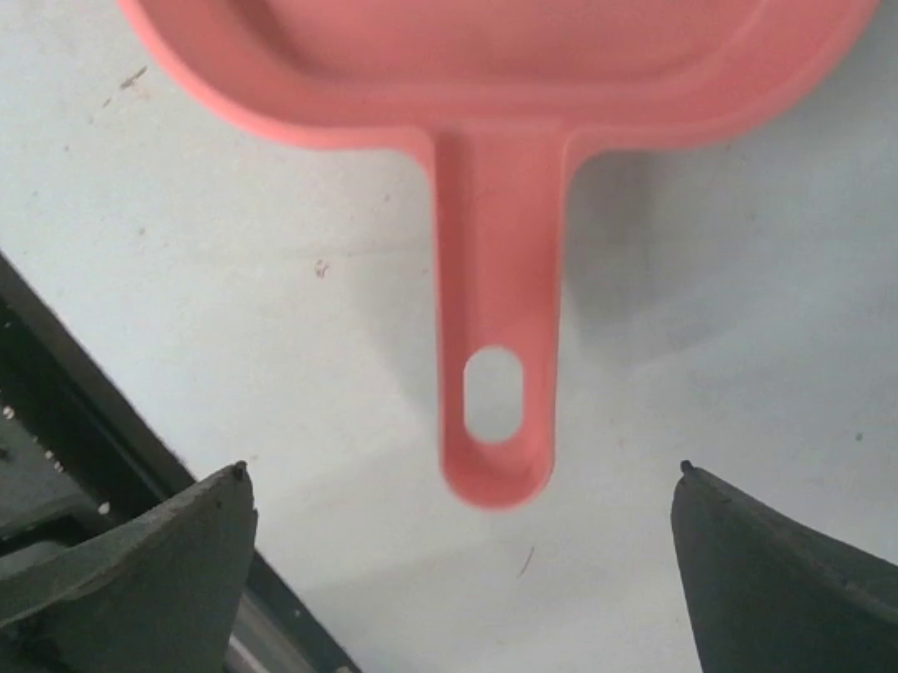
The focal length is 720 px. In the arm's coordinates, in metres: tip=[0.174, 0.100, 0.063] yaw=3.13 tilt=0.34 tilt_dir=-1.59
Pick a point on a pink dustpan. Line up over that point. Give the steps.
Pink dustpan: pixel (503, 87)
Going straight down, the gripper lands at: (464, 352)
Offset right in the picture ≈ 0.009 m
Offset up in the picture ≈ 0.068 m
Picture right, in the arm's axes = (cos(yaw), sin(yaw)) = (cos(3.13), sin(3.13)) = (-1.000, 0.012)
Picture up, in the arm's axes = (-sin(yaw), cos(yaw)) = (-0.012, -1.000)
Move = offset right × picture right + offset up × picture up = 0.009 × (-1.000, 0.012) + 0.068 × (-0.012, -1.000) = (-0.010, -0.068) m
New position = tip + move = (0.174, 0.100) + (-0.010, -0.068) = (0.164, 0.032) m
Distance to move = √((-0.010)² + (-0.068)²) = 0.069 m
Already lined up (within 0.02 m)? 0.069 ≥ 0.02, so no
